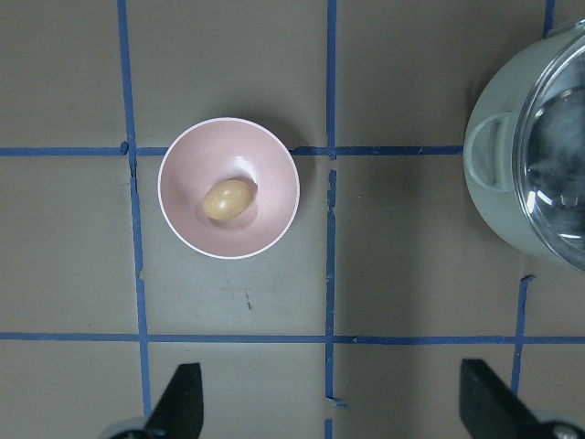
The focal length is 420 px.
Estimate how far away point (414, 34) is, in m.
0.48
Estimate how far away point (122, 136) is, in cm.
50.3
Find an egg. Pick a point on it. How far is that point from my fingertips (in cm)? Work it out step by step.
Where the fingertips would meet: pixel (327, 372), depth ≈ 16.0 cm
Egg: pixel (228, 198), depth ≈ 47.4 cm
Forward = object depth − fingertip depth = 47.4 − 16.0 = 31.4 cm
Right of the fingertips ≈ -8.9 cm
Down from the fingertips ≈ -8.1 cm
Total distance = √(forward² + right² + down²) = √(31.4² + (-8.9)² + (-8.1)²) = 33.6 cm
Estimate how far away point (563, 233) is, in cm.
44.1
